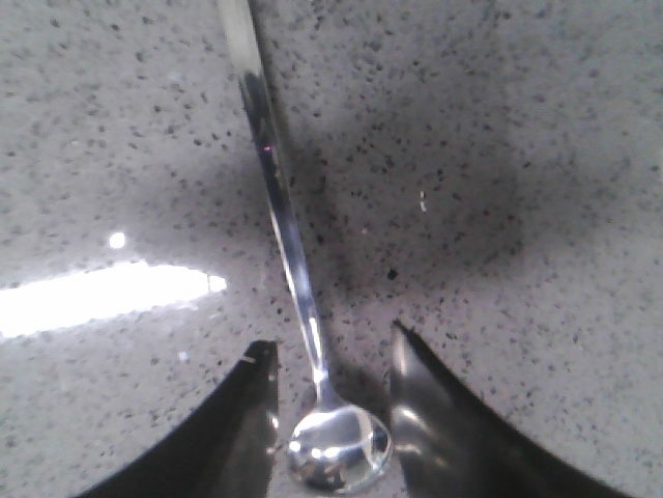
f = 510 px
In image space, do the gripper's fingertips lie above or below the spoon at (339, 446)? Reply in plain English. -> The gripper's fingertips appear above the spoon at (339, 446) in the frame.
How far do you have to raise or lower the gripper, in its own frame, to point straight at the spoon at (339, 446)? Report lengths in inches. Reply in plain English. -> The up/down offset of the spoon at (339, 446) from the tool axis, in the gripper's frame, is 2.5in down.
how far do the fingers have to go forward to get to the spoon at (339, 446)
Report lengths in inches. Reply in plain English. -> Ignoring sideways offset, the spoon at (339, 446) is ahead of the fingertips along the gripper's axis by 1.9in.
